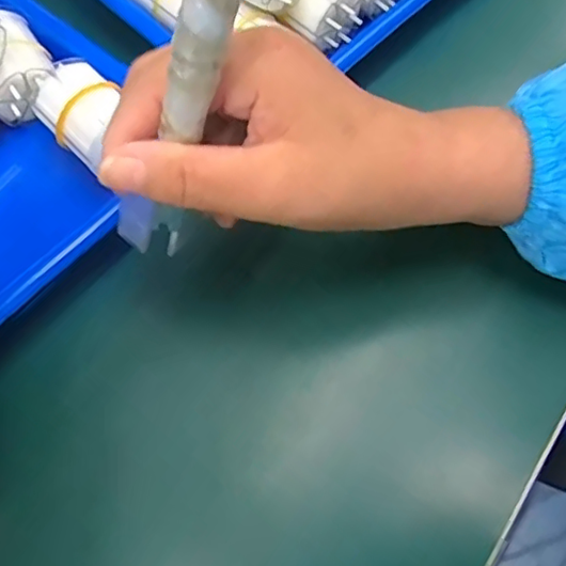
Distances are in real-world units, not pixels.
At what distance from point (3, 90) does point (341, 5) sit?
18.6 centimetres

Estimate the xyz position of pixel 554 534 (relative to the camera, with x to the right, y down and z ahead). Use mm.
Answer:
(173, 157, 412)

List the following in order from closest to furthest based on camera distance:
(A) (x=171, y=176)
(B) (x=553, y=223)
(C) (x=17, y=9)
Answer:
(A) (x=171, y=176) → (B) (x=553, y=223) → (C) (x=17, y=9)

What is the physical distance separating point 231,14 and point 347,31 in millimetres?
192

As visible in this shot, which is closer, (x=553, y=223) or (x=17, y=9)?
(x=553, y=223)

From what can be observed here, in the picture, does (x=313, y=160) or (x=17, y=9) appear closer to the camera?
(x=313, y=160)

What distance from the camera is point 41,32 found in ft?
1.142

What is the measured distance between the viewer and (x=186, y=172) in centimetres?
20.7

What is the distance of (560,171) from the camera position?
242 millimetres

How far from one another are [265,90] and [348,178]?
4.2cm

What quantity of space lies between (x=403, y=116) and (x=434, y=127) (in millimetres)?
14

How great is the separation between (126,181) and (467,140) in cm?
13.0

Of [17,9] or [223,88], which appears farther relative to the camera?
[17,9]

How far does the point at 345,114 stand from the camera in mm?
211

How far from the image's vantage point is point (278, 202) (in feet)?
0.702

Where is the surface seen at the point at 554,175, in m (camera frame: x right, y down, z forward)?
(0.109, -0.044, 0.243)

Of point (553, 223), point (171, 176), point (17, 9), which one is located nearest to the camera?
point (171, 176)

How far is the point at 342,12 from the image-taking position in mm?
332

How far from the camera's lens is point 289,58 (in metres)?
0.204

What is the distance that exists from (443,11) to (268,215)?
16.80 inches

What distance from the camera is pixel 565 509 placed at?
44.4 cm

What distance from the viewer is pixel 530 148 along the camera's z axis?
0.799 ft

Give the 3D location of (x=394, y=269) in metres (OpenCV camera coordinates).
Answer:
(0.058, -0.008, 0.323)
